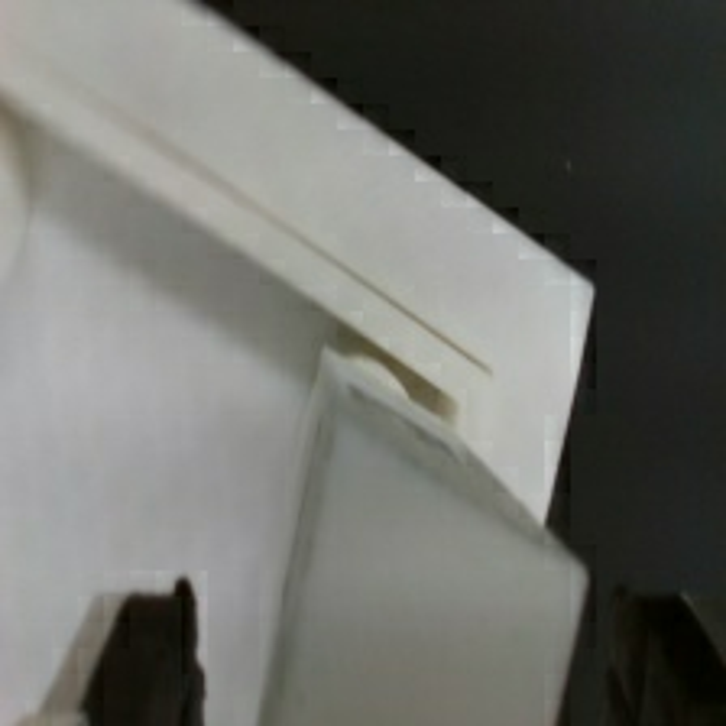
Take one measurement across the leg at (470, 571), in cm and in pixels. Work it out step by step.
True size ≈ 3.4 cm
Opposite edges: (295, 540), (586, 592)
Apparent size = sqrt((586 - 295)^2 + (592 - 540)^2) = 296 px
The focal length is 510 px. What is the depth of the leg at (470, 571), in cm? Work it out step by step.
Depth = focal length * true size / apparent size = 510 * 3.4 / 296 = 5.9 cm
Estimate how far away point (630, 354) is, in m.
0.158
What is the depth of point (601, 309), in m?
0.157
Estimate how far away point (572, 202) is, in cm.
15.5
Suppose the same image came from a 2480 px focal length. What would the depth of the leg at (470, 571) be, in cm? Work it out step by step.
Depth = focal length * true size / apparent size = 2480 * 3.4 / 296 = 28.5 cm
